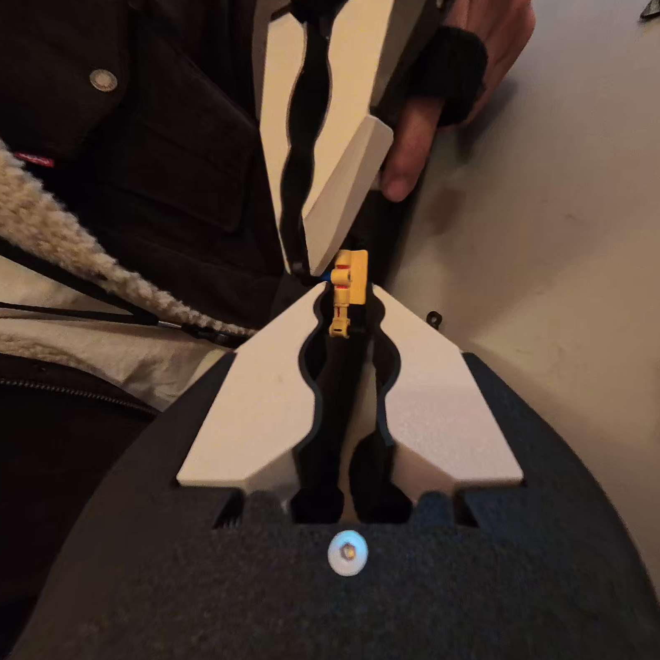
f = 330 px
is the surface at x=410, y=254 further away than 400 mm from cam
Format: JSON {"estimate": false}
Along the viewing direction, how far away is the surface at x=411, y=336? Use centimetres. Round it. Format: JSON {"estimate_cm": 10}
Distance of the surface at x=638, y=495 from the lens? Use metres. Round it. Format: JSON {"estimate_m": 0.11}
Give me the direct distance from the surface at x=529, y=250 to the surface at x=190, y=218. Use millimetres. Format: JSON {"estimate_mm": 239}
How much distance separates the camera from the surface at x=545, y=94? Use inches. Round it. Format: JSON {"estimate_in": 7}
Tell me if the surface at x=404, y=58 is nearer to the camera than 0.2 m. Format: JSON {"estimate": true}
